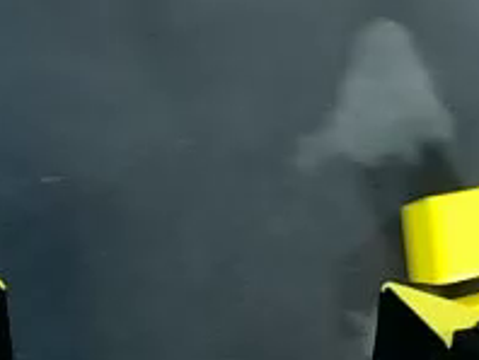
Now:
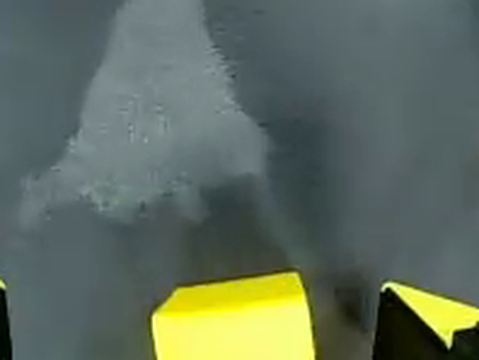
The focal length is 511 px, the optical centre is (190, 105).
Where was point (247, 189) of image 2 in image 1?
[441, 144]
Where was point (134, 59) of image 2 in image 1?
[371, 63]
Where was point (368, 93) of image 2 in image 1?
out of view
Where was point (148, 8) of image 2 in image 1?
[377, 34]
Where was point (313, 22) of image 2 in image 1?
[469, 52]
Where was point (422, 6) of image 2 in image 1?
out of view
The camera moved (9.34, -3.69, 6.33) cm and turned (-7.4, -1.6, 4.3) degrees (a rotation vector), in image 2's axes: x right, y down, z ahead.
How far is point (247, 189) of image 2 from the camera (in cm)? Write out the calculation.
Match in image 1: (441, 144)
Lens distortion: too large to triangulate
Depth ~ 12.4 cm
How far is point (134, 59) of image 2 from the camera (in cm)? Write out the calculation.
Match in image 1: (371, 63)
Lens distortion: too large to triangulate
Depth ~ 13.3 cm
